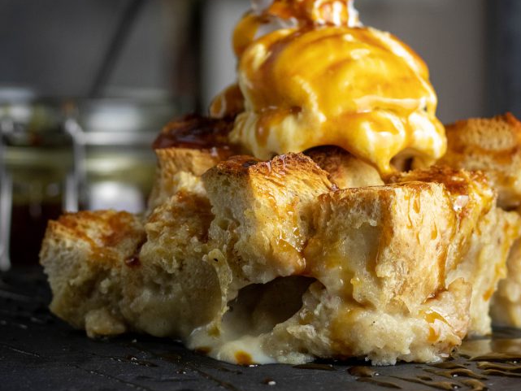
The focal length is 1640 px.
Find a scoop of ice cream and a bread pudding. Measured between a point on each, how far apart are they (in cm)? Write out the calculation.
Scoop of ice cream: at (326, 76), depth: about 42.0 cm
Bread pudding: at (323, 207), depth: about 39.9 cm
Offset in the image plane: about 3.3 cm
Depth offset = 42.0 - 39.9 = 2.1 cm
Distance = sqrt(offset in the image plane^2 + depth offset^2) = sqrt(3.3^2 + 2.1^2) = 3.9 cm
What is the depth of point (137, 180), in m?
0.572
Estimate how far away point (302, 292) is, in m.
0.410
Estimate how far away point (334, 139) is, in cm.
42.0
